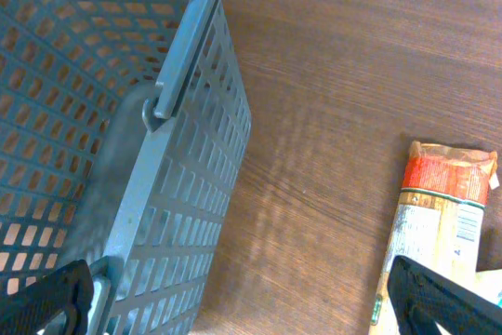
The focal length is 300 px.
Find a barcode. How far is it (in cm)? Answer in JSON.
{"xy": [469, 214], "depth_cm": 32.8}
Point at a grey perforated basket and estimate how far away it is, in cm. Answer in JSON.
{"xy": [75, 185], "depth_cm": 44.2}
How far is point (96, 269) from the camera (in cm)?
13.7
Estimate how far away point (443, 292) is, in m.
0.073
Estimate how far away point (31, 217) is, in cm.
38.6
